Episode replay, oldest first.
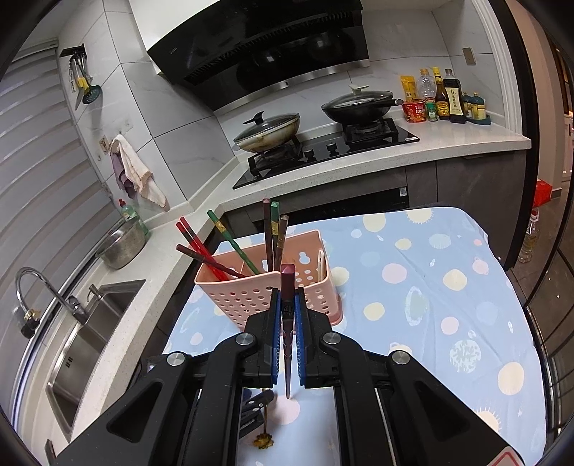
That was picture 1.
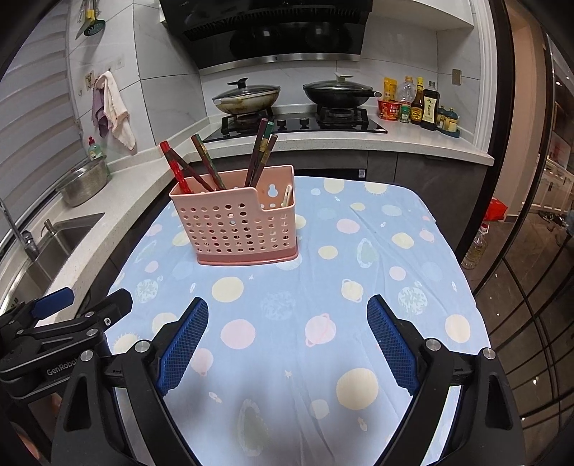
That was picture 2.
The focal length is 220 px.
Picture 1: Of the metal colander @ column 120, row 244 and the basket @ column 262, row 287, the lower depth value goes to the basket.
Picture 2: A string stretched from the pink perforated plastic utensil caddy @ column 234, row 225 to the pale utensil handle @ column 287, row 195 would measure 10 centimeters.
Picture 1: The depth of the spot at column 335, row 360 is 7 centimeters.
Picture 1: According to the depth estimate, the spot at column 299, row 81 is 91 centimeters from the camera.
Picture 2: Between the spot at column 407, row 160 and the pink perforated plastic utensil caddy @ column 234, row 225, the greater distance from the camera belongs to the spot at column 407, row 160.
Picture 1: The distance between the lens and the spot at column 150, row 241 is 82 centimeters.
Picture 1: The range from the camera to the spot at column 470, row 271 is 29 centimeters.
